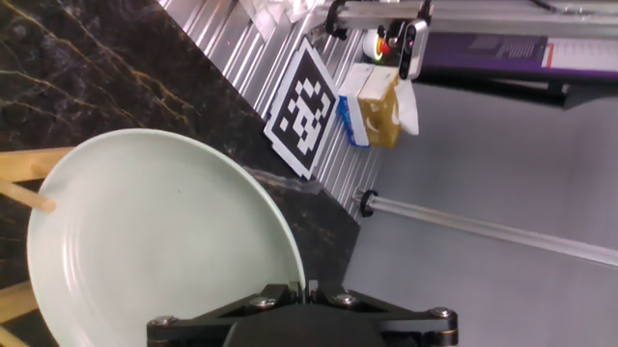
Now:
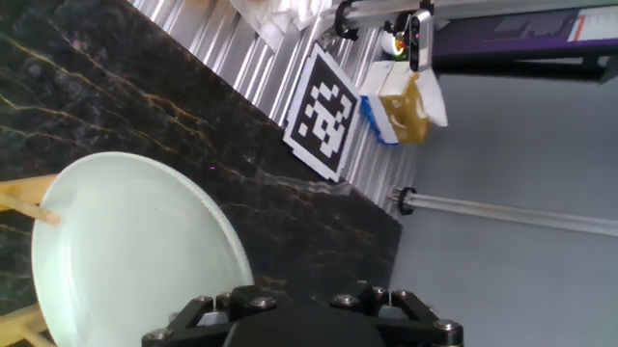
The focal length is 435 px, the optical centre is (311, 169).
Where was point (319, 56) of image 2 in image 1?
[306, 51]
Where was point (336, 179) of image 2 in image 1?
[308, 177]
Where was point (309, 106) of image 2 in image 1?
[292, 101]
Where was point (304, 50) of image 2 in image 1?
[293, 43]
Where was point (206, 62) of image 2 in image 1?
[198, 43]
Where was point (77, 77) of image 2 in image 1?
[66, 44]
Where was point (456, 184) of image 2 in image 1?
[413, 190]
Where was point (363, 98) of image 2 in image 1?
[341, 98]
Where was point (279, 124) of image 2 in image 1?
[262, 116]
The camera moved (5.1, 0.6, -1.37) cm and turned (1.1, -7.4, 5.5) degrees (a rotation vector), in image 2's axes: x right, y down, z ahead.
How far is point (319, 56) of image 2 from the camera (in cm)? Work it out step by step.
Match in image 1: (306, 51)
Lens distortion: small
Corrected for the turn = (306, 51) rotated by (-1.1, 7.4, -5.5) degrees = (351, 58)
Shift in x = 351 - 319 = 32 px
Pixels from centre = 351 - 311 = 40 px
Depth = (focal length * move right - pixels from centre * move ahead) / shift = (435 * 5.1 - 40 * (-1.37)) / 32 = (2218.5 - (-54.8)) / 32 = 2273.3 / 32 = 71.0 cm
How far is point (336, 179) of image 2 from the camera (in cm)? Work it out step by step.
Match in image 1: (308, 177)
Lens distortion: small
Corrected for the turn = (308, 177) rotated by (-1.1, 7.4, -5.5) degrees = (366, 183)
Shift in x = 366 - 336 = 30 px
Pixels from centre = 366 - 311 = 55 px
Depth = (focal length * move right - pixels from centre * move ahead) / shift = (435 * 5.1 - 55 * (-1.37)) / 30 = (2218.5 - (-75.35)) / 30 = 2293.85 / 30 = 76.5 cm
